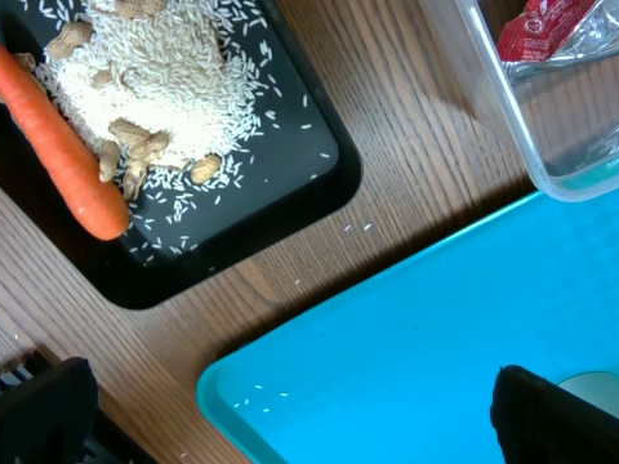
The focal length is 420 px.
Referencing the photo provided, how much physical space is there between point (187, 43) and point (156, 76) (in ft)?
0.085

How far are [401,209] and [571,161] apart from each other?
4.31 inches

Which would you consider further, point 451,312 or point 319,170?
point 451,312

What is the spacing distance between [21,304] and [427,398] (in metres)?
0.344

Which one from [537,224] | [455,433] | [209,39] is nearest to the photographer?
[209,39]

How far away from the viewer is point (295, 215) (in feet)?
0.903

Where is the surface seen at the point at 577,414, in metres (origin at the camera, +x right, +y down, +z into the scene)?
(0.045, 0.031, 0.071)

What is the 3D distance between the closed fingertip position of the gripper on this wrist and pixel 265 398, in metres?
0.292

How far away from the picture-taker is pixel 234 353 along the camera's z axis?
1.060 feet

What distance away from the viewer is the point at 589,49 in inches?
8.25

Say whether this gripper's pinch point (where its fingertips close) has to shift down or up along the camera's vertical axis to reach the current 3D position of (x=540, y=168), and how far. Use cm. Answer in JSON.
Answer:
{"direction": "up", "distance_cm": 6.0}

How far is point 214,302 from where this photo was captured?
12.64 inches

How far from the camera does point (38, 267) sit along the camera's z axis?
12.00 inches

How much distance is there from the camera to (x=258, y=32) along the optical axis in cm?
23.6

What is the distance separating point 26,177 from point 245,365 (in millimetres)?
211

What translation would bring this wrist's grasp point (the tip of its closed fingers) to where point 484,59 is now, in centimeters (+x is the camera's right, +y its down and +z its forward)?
(6.9, -9.7, 6.1)

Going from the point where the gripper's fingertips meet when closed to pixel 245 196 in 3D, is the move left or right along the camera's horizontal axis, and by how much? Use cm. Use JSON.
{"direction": "left", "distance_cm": 3.9}

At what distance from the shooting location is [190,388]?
361 mm

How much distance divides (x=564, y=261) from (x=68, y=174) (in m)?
0.338

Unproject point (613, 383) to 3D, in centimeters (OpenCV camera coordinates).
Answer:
(24.8, 12.4, 34.7)

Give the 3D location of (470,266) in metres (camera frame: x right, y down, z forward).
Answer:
(0.116, 0.025, 0.307)

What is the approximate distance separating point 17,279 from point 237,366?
0.602 ft

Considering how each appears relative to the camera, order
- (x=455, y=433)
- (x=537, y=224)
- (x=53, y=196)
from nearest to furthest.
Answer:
(x=53, y=196), (x=537, y=224), (x=455, y=433)

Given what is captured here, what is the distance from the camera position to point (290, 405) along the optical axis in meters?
0.367

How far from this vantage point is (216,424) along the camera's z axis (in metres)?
0.353

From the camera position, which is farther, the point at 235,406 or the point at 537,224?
the point at 235,406
